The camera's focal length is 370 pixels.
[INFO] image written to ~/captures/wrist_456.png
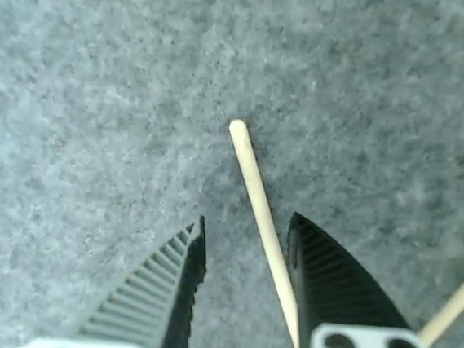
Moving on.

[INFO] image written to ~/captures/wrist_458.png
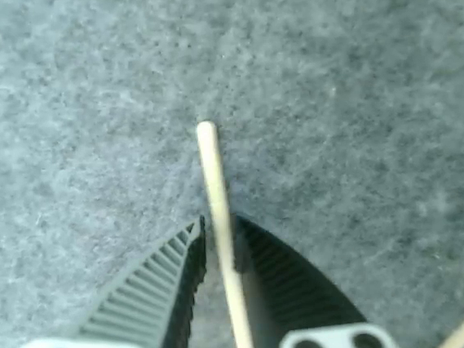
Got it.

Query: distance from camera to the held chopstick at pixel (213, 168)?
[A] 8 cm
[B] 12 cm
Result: [B] 12 cm
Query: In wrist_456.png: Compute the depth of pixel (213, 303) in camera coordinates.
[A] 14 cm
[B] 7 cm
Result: [A] 14 cm
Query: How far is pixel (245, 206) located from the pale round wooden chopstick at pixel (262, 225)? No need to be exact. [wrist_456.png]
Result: 1 cm
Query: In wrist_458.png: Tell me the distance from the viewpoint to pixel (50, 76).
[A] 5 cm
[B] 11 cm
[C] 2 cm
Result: [B] 11 cm
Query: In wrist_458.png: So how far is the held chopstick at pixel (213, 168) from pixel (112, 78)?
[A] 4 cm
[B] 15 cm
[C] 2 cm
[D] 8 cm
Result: [A] 4 cm
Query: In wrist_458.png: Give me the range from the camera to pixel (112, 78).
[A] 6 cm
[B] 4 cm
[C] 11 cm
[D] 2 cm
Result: [C] 11 cm
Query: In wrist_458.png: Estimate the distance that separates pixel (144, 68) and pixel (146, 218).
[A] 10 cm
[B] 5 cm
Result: [B] 5 cm
